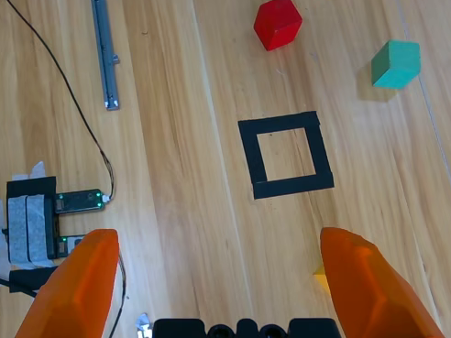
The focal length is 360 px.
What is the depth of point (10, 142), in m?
0.424
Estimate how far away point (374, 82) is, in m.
0.465
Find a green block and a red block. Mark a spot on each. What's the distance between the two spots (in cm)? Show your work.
Green block: at (396, 62), depth ~ 43.2 cm
Red block: at (278, 21), depth ~ 43.0 cm
Offset across the image ~ 15.2 cm
Depth offset = 43.2 - 43.0 = 0.2 cm
Straight-line distance = sqrt(offset across the image**2 + depth offset**2) = sqrt(15.2**2 + 0.2**2) = 15.2 cm
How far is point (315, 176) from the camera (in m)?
0.444
